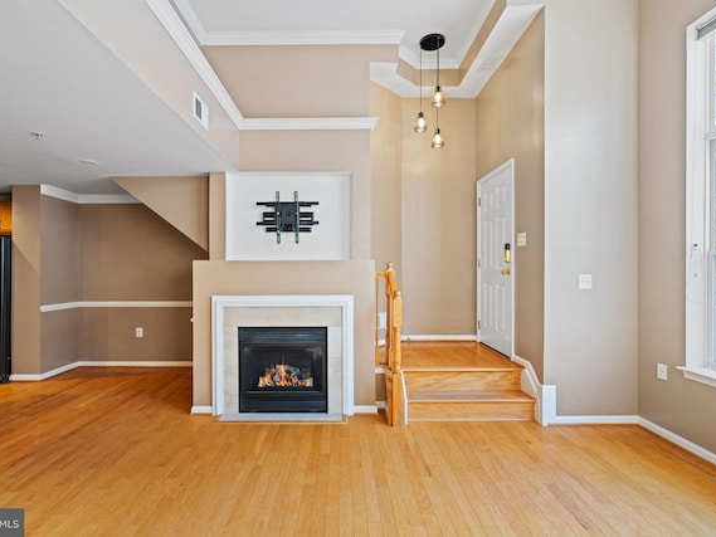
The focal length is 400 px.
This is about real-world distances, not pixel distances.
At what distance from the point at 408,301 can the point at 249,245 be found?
7.10ft

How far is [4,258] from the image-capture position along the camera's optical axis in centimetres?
443

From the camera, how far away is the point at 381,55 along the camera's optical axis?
390cm

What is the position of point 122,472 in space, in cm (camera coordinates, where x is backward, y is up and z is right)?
(-254, -134, -155)

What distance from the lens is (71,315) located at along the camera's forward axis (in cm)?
507

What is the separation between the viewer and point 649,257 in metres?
3.30

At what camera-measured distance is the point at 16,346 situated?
4.51m

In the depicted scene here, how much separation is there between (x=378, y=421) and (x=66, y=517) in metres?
2.23

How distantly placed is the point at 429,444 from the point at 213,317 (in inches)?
84.5

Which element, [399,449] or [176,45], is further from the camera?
[399,449]

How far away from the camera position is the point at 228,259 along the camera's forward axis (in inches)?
148

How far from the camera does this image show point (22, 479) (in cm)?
241

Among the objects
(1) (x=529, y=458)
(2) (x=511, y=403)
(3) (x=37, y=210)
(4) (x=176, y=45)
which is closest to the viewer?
(4) (x=176, y=45)

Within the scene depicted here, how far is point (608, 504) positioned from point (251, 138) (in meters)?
3.79

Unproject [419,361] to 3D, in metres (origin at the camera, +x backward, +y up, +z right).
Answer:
(-4.00, -0.93, 0.61)

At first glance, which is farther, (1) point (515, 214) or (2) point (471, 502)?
(1) point (515, 214)

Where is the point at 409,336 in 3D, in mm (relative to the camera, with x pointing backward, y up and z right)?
(-5036, -857, 642)

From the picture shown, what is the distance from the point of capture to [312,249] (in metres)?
3.83

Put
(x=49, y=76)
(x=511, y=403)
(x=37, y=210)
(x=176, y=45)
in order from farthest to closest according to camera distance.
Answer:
(x=37, y=210) → (x=511, y=403) → (x=176, y=45) → (x=49, y=76)

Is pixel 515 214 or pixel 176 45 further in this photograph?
pixel 515 214

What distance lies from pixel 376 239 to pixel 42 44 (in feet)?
11.8

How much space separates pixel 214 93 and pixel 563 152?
2.84 meters

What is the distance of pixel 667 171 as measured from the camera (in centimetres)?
315
